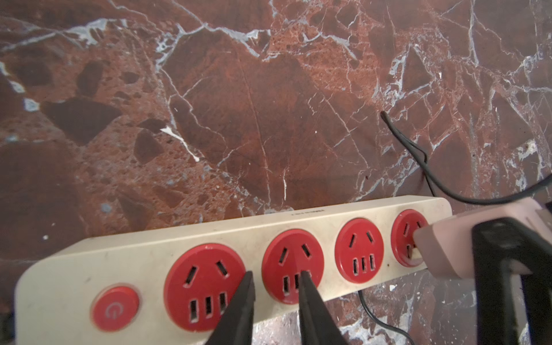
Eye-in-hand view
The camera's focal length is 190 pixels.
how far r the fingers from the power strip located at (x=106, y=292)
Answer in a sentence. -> I'd put it at 7.0 centimetres.
